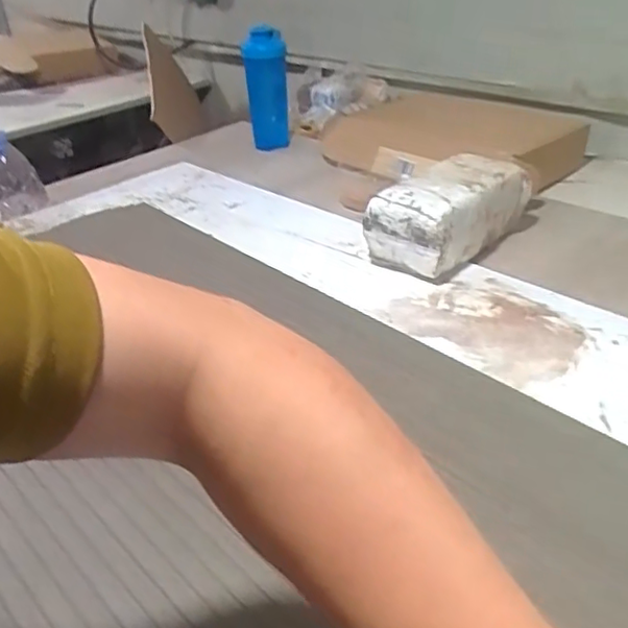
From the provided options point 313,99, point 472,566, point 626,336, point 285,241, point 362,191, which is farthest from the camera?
point 313,99

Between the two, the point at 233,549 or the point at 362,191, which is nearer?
the point at 233,549

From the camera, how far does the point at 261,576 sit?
41.8 cm

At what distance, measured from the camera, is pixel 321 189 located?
119.5 cm

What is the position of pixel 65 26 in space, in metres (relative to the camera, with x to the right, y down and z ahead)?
(-0.973, -1.124, 2.560)

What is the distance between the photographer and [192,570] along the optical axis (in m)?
0.423

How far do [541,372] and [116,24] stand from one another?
202.4cm

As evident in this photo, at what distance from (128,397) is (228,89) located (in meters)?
2.075

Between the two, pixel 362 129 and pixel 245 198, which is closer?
pixel 245 198

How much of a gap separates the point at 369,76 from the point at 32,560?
4.954ft

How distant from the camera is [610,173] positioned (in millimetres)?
1170

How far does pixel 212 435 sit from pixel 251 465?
0.060 ft

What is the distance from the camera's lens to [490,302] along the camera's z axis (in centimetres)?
82.3

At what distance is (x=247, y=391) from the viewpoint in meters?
0.244

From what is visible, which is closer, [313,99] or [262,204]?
[262,204]

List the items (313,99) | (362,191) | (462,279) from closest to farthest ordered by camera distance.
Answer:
(462,279) → (362,191) → (313,99)

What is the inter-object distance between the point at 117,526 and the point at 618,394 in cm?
49.4

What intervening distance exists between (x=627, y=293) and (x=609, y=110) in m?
0.424

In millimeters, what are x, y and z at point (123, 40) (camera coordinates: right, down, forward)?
(-642, -923, 2206)

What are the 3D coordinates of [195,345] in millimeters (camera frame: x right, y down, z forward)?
(-45, 12, 247)

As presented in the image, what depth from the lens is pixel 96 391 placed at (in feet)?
0.764

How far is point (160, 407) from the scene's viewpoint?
0.241 metres

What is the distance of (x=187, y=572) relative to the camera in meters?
0.421
